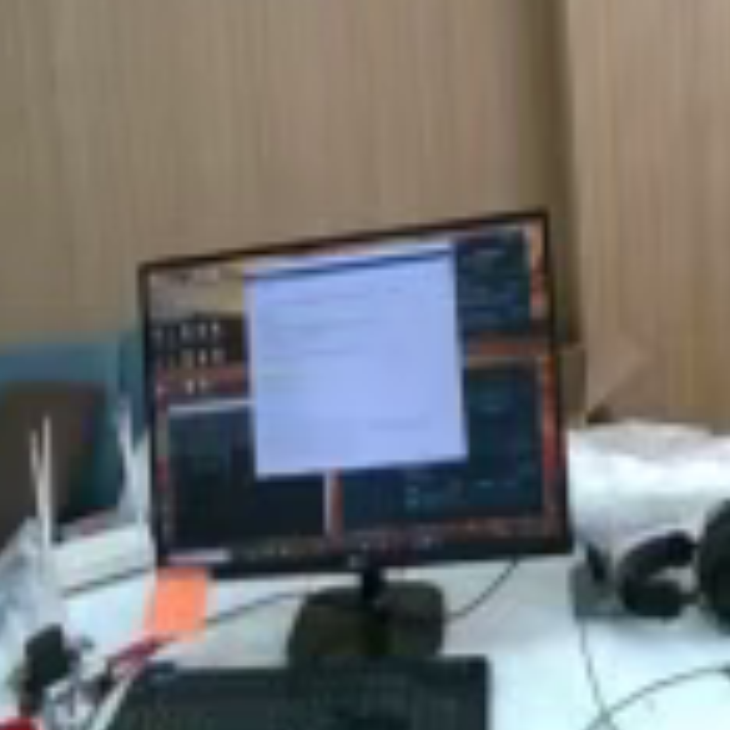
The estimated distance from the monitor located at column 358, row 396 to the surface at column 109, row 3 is 191.4 cm.
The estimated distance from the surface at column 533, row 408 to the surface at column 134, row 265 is 190.9 cm.
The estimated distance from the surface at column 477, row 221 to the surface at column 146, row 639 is 61.9 cm.
